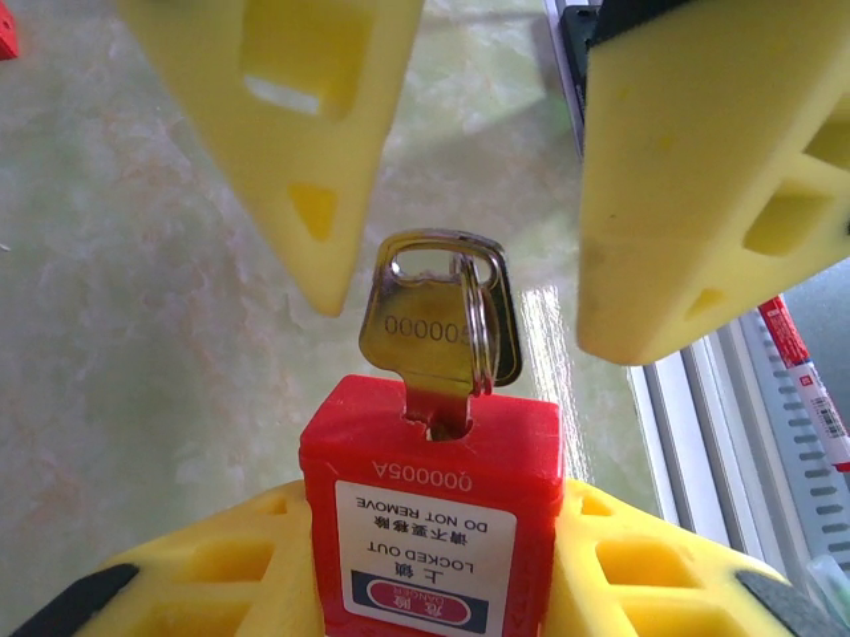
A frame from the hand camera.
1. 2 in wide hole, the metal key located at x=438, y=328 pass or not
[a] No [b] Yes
b
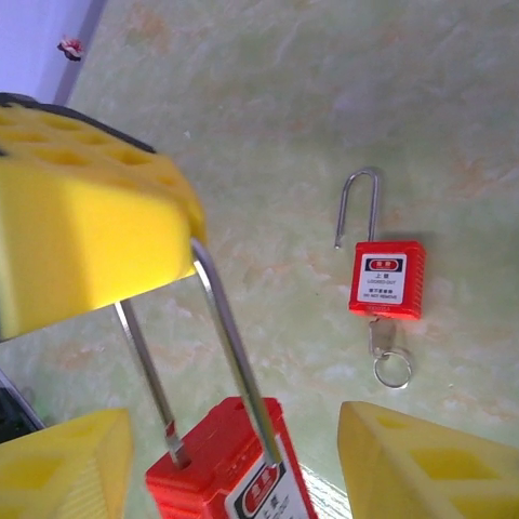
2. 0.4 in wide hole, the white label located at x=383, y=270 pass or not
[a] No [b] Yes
a
